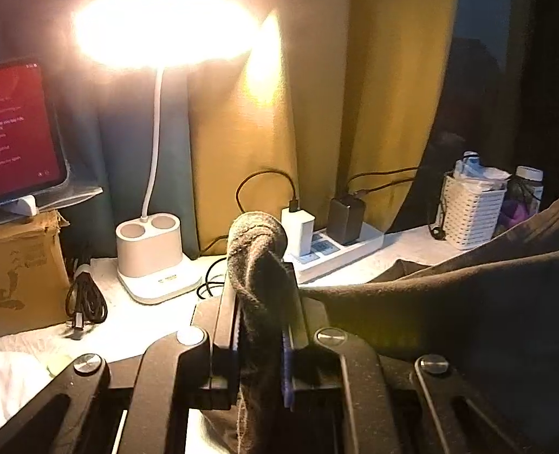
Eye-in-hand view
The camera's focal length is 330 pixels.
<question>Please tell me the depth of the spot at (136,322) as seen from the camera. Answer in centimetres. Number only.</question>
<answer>35.7</answer>
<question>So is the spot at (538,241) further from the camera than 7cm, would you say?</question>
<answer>yep</answer>
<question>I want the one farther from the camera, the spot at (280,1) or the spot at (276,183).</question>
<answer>spot at (276,183)</answer>
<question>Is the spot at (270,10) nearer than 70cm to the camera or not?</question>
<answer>yep</answer>
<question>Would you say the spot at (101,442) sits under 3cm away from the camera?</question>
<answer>nope</answer>
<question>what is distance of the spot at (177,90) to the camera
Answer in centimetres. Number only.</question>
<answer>35.2</answer>
